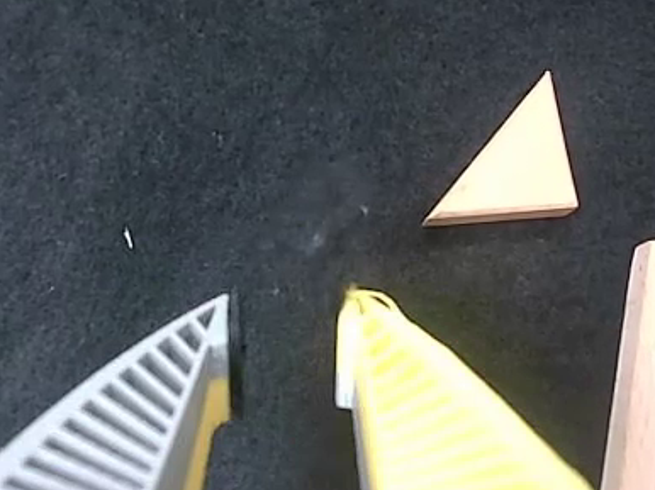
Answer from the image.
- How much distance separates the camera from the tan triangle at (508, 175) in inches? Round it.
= 7
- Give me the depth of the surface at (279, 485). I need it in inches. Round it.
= 6
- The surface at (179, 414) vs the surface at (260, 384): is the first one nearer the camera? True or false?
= True.
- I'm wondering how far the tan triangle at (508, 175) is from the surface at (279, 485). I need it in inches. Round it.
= 3
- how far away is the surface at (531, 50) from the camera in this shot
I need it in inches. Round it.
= 8
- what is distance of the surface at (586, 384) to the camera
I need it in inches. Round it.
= 7
